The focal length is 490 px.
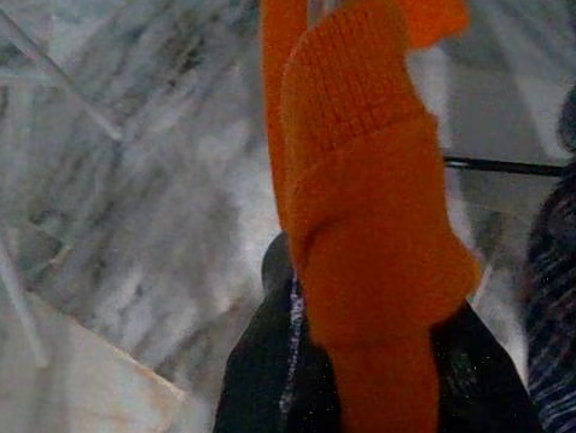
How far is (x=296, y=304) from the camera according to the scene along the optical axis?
0.214 ft

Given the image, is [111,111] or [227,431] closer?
[227,431]

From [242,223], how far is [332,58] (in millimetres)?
736

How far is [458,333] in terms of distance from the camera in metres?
0.063

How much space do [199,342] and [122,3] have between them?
752mm

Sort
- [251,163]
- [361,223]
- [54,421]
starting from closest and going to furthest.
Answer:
[361,223] < [54,421] < [251,163]

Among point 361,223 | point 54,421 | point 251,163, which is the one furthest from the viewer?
point 251,163

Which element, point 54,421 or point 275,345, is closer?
point 275,345

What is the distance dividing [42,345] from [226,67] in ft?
1.877

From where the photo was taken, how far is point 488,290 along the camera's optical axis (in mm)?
708

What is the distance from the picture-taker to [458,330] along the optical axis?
0.063 m

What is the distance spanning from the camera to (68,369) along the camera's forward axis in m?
0.710

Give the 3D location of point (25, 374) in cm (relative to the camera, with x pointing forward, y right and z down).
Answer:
(71.2, -37.5, 22.6)

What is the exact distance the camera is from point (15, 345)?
0.733 metres

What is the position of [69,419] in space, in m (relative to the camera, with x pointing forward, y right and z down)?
(0.679, -0.300, 0.278)

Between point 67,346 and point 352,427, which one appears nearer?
point 352,427

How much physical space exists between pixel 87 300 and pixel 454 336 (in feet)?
2.543

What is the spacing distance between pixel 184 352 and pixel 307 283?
690 mm

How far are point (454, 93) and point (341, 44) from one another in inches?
34.55

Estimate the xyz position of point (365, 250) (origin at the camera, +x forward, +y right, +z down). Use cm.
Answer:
(5.6, 0.9, 0.4)

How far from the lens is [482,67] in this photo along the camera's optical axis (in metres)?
0.885

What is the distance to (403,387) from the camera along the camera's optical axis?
0.056 metres

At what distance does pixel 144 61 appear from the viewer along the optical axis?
0.968 m
